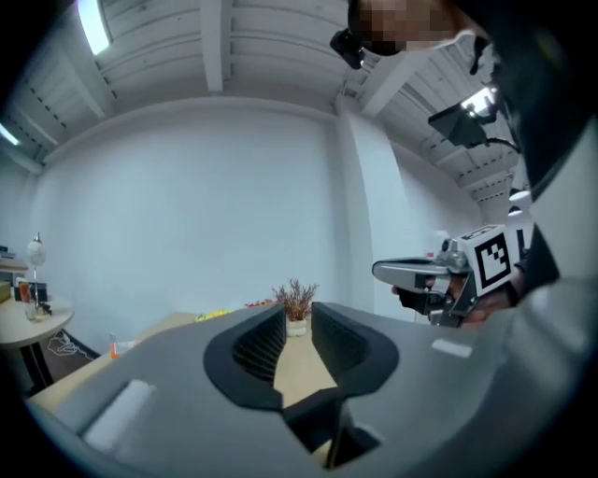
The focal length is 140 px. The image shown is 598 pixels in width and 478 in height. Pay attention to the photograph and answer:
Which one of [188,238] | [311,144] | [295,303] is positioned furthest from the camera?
[311,144]

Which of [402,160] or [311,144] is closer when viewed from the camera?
[311,144]

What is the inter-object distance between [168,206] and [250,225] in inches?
26.50

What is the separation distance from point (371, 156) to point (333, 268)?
104.5cm

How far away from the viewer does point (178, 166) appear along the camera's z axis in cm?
88.1

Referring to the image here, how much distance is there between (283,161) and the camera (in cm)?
111.5

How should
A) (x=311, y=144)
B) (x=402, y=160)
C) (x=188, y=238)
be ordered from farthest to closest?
1. (x=402, y=160)
2. (x=311, y=144)
3. (x=188, y=238)

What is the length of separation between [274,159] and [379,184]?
90.8 cm

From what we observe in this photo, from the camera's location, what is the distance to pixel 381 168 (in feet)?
3.54

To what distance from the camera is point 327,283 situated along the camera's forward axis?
1.03 meters

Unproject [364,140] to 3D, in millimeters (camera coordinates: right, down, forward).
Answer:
(629, -926, 1107)

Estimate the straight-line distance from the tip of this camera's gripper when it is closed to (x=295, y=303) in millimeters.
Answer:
578

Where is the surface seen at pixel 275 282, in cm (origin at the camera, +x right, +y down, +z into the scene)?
(-16.2, 31.1, 94.1)

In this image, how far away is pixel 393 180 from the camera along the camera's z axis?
3.577 ft

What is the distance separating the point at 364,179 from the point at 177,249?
1483 mm

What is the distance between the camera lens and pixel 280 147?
1.13m

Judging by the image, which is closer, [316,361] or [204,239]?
[316,361]

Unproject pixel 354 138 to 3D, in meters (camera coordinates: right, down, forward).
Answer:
(0.509, -0.902, 1.073)

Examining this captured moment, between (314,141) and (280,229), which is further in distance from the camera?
(314,141)

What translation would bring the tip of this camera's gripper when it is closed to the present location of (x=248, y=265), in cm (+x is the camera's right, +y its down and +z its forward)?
(-35.2, 13.7, 80.8)

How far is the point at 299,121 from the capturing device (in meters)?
1.25

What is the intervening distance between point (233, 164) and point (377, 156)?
1269 millimetres

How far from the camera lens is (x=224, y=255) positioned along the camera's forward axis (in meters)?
0.89

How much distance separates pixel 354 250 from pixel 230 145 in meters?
1.38

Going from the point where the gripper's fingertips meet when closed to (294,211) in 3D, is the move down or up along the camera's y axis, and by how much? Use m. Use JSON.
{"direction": "up", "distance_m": 0.255}

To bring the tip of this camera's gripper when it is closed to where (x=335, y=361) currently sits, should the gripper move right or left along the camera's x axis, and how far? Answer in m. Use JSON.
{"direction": "right", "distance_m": 0.018}
